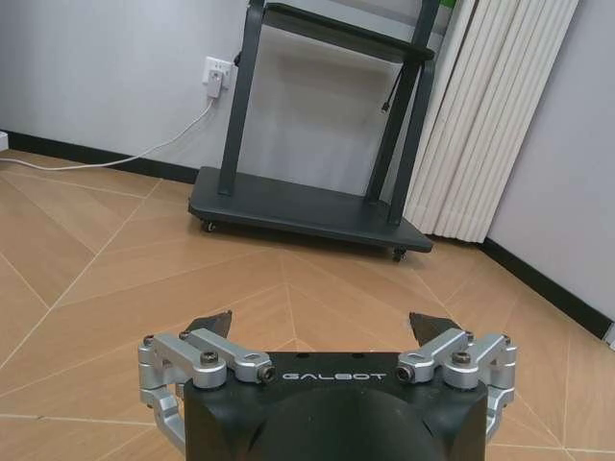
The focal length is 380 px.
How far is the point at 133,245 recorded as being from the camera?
0.86m

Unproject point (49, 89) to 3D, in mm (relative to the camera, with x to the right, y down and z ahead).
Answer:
(-826, -466, 1220)

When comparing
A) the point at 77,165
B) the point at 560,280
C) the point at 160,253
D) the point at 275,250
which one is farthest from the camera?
the point at 77,165

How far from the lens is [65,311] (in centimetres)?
59.7

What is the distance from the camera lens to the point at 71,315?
1.947 ft

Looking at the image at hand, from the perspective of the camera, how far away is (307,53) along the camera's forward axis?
50.12 inches

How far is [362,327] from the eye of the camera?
0.77 metres

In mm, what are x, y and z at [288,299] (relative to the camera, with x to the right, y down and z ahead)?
(-29, 142, 802)

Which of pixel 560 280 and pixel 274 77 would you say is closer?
pixel 560 280

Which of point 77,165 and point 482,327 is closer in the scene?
point 482,327

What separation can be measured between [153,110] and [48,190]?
43.9 cm

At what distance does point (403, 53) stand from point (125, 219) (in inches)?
35.51

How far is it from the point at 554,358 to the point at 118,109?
4.740 ft

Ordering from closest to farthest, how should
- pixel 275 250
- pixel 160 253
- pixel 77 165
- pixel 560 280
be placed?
pixel 160 253, pixel 275 250, pixel 560 280, pixel 77 165

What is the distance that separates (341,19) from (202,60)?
48.2cm

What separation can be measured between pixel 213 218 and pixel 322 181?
0.60 meters

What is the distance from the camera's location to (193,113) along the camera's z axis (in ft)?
4.27

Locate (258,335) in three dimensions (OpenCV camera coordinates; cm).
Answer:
(-7.9, 18.3, 66.4)

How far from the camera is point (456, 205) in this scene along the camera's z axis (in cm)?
138.5

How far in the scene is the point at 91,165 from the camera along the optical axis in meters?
1.29

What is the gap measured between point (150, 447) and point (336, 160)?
1165mm

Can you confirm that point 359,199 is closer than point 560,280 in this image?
No

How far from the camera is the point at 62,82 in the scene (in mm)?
1216
